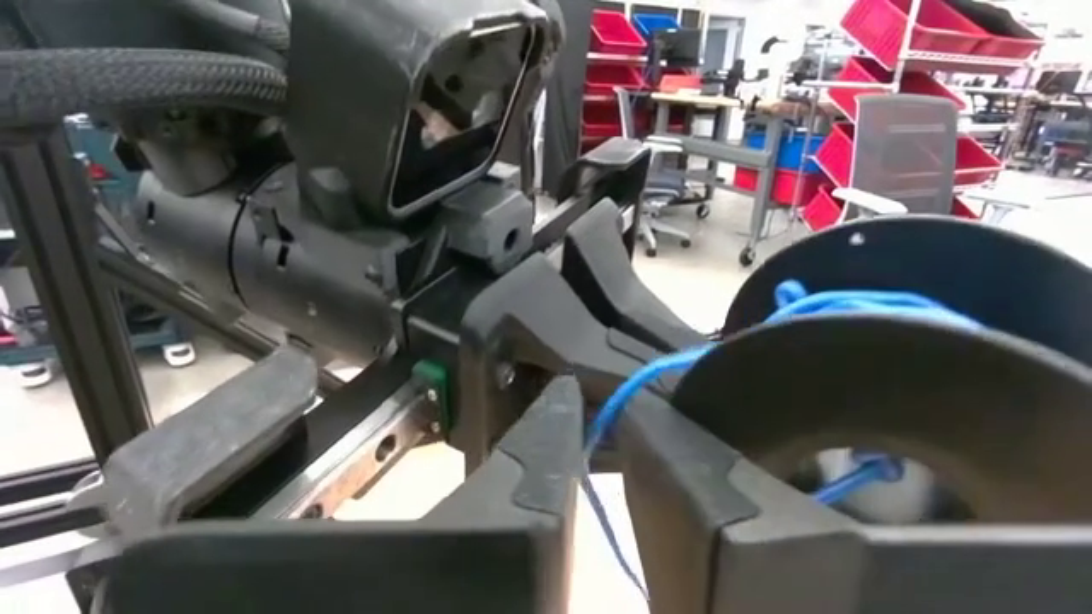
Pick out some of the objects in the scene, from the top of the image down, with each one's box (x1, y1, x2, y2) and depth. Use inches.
- red plastic bin: [841, 0, 990, 70]; 100.2 in
- red plastic bin: [952, 3, 1044, 60]; 106.3 in
- red plastic bin: [590, 10, 647, 55]; 174.7 in
- computer monitor: [653, 29, 701, 68]; 170.2 in
- red plastic bin: [829, 56, 966, 121]; 105.3 in
- red plastic bin: [585, 65, 647, 96]; 173.3 in
- gray office chair: [833, 94, 957, 222]; 81.5 in
- red plastic bin: [816, 123, 855, 188]; 111.1 in
- blue plastic bin: [744, 130, 824, 174]; 126.8 in
- red plastic bin: [956, 135, 1003, 186]; 114.0 in
- red plastic bin: [734, 167, 828, 205]; 128.7 in
- red plastic bin: [802, 186, 843, 232]; 115.4 in

